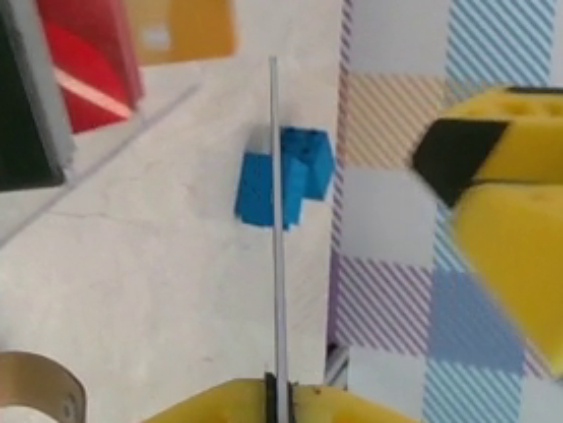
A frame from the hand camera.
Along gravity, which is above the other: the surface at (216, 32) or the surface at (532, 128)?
The surface at (532, 128).

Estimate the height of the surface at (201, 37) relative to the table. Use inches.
2.8 in.

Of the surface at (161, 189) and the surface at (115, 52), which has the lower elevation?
The surface at (161, 189).

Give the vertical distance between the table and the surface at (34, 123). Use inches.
2.1 in.

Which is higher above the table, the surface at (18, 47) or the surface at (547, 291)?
The surface at (547, 291).

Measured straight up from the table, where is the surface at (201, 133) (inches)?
0.0 in.

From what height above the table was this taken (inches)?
7.6 in.

